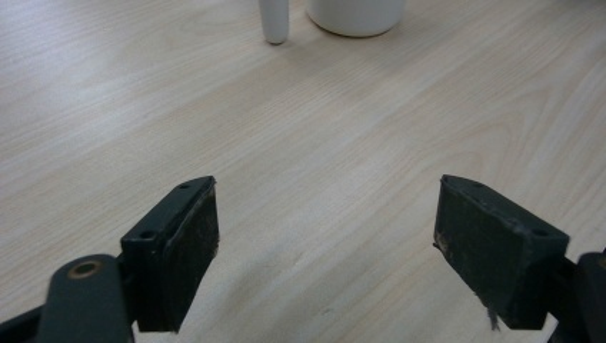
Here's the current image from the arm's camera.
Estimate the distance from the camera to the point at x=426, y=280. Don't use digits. one hundred twenty-four millimetres
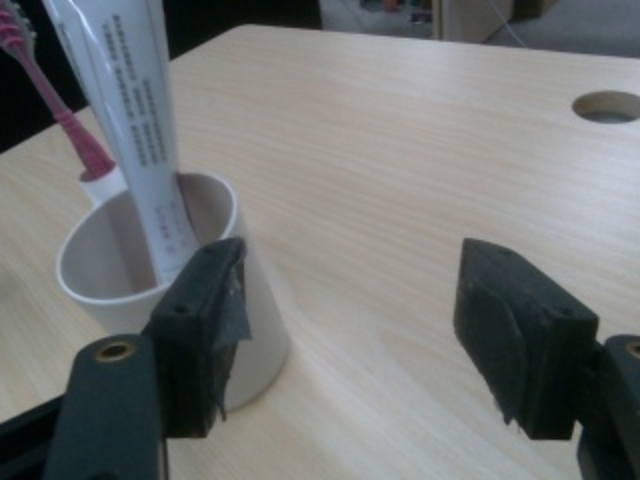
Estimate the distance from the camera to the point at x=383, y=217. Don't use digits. two hundred ninety-seven millimetres
